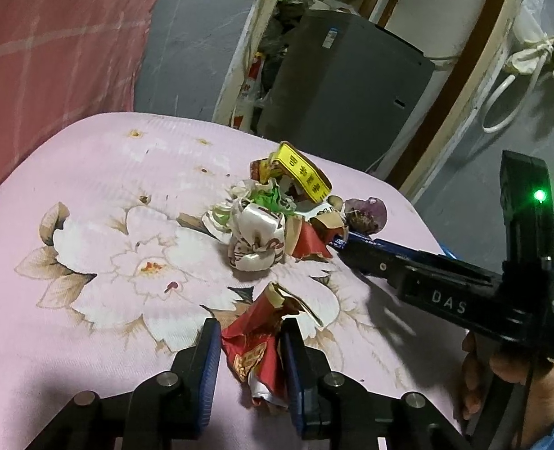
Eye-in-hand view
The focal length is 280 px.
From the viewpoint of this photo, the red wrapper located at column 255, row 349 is 103 mm away.
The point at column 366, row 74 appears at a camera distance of 966 mm.
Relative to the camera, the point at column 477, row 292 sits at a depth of 110 mm.
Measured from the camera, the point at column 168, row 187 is 189 mm away.
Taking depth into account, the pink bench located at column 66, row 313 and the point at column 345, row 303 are 154 mm apart.
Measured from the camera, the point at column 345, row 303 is 162 mm away.
